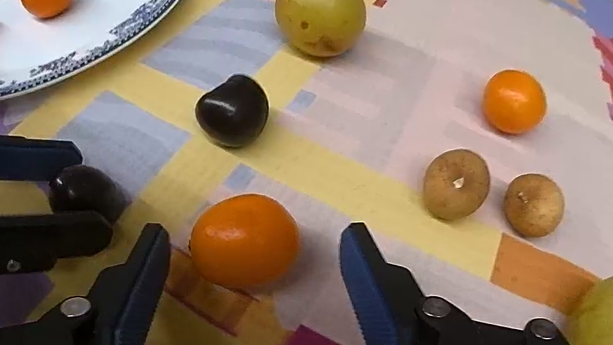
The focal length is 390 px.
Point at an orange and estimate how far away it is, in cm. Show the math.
Location: (246, 240)
Edges: (195, 222), (296, 262)
Size in the image = √((296 − 195)² + (262 − 222)²) = 109 px
Real size ≈ 3.3 cm
Distance = focal length × real size / size in the image = 390 × 3.3 / 109 = 11.8 cm
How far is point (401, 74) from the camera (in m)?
0.200
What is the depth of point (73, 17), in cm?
23.7
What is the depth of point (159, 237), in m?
0.109
